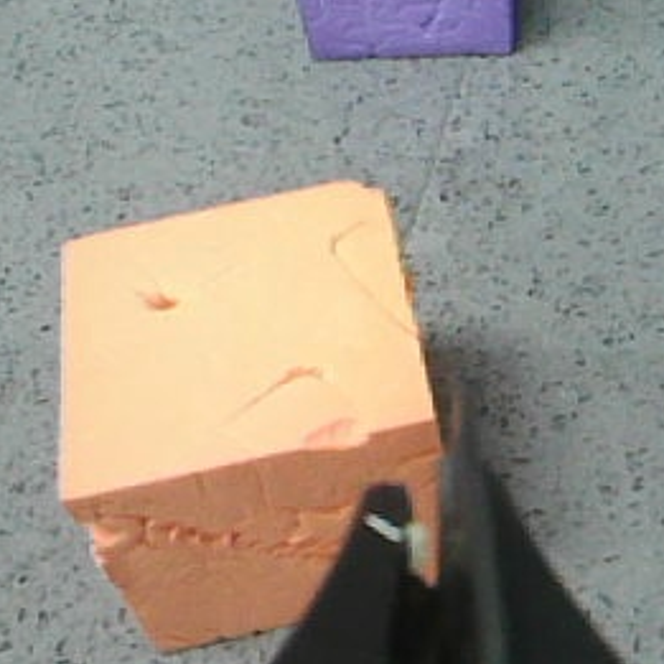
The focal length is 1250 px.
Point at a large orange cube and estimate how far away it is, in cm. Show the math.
Location: (248, 387)
Opposite edges: (63, 456), (426, 379)
Size in pixels = √((426 − 63)² + (456 − 379)²) = 371 px
Real size ≈ 6.2 cm
Distance = focal length × real size ÷ size in pixels = 1250 × 6.2 ÷ 371 = 20.9 cm
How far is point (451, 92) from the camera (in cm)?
34.8
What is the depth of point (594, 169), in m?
0.322
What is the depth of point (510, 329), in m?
0.291
